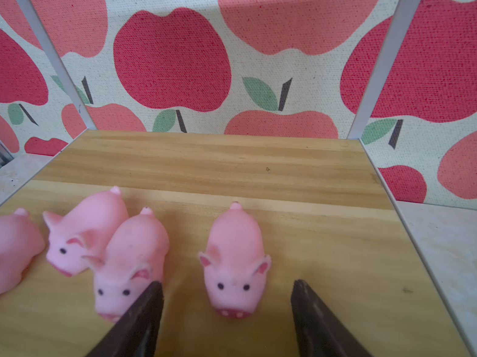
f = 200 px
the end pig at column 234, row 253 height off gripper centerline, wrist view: up 1.5 cm
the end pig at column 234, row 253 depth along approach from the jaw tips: 0.7 cm
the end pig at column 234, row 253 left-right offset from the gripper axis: right 0.5 cm
